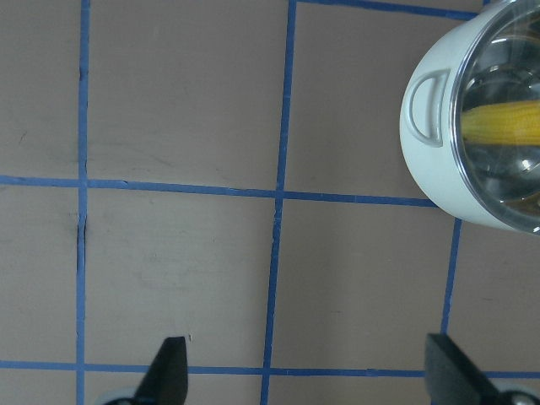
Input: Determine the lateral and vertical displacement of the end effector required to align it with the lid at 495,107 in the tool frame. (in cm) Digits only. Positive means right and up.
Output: [+23.0, +13.4]
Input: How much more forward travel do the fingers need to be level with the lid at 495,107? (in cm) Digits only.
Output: 27.7
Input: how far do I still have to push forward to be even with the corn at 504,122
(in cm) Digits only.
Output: 26.9
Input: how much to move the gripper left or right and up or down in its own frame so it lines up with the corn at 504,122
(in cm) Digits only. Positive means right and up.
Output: [+23.6, +11.7]
